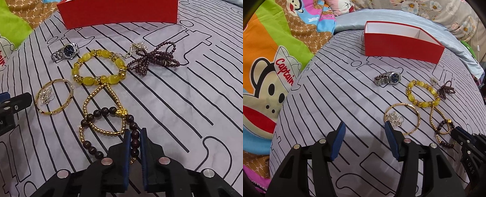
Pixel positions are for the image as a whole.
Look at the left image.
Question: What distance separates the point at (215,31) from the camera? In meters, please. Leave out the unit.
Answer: 0.188

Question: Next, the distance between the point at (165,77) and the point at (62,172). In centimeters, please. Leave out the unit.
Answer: 13.9

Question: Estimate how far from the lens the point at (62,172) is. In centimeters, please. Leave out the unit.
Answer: 6.8

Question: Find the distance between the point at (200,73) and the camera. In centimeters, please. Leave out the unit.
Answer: 15.0

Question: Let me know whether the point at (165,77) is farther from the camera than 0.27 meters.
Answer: no

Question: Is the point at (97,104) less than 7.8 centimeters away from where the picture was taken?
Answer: no

